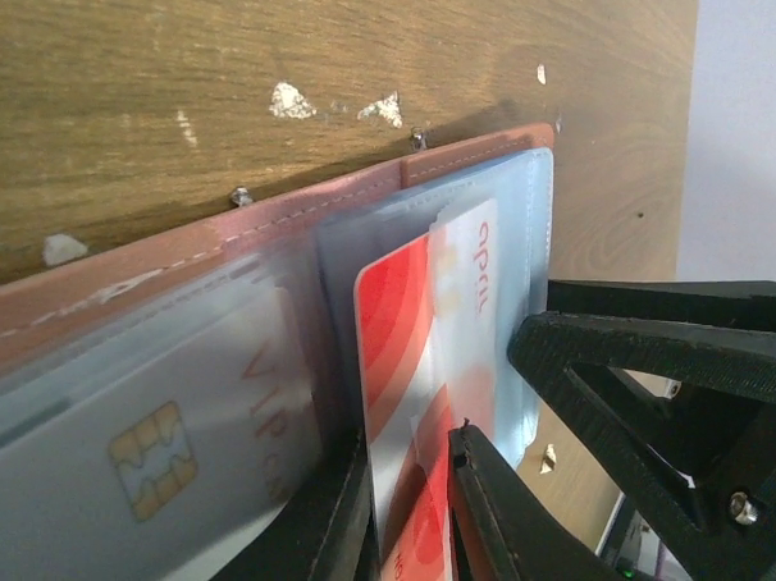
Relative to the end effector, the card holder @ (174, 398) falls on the left.
